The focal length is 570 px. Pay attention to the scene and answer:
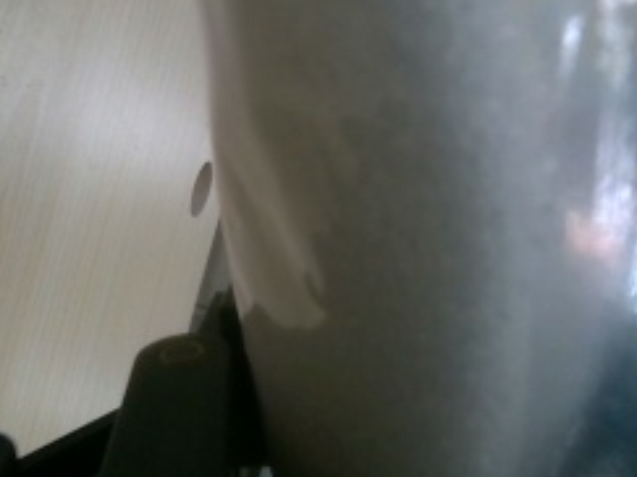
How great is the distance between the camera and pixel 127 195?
1.158 feet

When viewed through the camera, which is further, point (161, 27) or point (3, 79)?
point (161, 27)

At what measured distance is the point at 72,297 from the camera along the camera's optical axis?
31.5cm

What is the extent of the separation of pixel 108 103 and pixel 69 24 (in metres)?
0.058

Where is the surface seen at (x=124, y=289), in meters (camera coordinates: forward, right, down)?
(0.386, -0.128, 0.034)

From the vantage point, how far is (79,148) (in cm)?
28.2

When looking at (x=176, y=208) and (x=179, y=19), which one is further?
(x=176, y=208)

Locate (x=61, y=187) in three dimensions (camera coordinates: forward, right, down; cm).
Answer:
(27.3, -12.1, -2.4)

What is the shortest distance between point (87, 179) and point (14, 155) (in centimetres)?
6.7

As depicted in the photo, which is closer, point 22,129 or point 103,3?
point 22,129

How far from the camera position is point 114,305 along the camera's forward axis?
1.234 ft

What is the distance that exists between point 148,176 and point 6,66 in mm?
166

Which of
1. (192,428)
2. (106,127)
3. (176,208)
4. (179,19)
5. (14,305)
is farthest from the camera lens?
(176,208)

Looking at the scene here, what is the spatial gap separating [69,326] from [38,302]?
1.70 inches

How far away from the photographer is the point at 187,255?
517mm

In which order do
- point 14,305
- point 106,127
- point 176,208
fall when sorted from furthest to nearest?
1. point 176,208
2. point 106,127
3. point 14,305

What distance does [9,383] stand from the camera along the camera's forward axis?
0.276 metres

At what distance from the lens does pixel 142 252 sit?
1.333ft

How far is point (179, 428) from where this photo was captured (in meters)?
0.064

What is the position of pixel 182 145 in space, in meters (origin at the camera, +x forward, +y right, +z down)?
(0.426, -0.101, -0.069)

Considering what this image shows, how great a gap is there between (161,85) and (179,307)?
23.9cm

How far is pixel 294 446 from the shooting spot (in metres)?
0.072

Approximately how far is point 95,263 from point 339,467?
29.4cm
